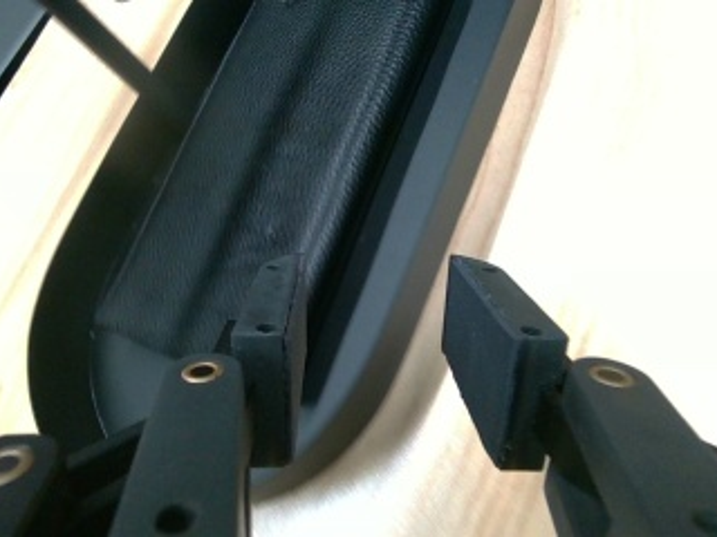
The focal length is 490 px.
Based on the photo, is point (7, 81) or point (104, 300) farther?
point (7, 81)

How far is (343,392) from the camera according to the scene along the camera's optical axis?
5.25 inches

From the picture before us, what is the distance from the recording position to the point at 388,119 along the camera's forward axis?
182mm

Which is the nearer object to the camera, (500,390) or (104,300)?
(500,390)

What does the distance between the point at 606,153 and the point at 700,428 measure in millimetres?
87

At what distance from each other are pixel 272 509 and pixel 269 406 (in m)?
0.101

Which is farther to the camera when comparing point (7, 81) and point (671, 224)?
point (7, 81)

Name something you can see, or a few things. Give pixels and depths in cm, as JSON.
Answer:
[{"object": "dark wallet", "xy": [269, 177], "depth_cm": 18.5}, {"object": "oval black tray", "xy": [435, 168], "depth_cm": 15.3}]

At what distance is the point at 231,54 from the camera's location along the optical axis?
0.748 feet

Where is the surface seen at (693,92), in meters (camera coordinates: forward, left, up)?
(0.161, -0.107, 0.056)

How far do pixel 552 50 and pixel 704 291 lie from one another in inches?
4.06

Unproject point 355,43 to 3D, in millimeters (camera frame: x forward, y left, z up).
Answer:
(196, 2, 91)

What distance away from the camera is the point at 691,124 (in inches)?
6.20

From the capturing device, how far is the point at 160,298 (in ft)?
0.597

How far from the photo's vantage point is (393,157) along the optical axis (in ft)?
0.600

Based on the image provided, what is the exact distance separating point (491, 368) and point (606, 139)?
0.119 meters

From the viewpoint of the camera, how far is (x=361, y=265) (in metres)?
0.169

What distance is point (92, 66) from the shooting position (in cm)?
31.3
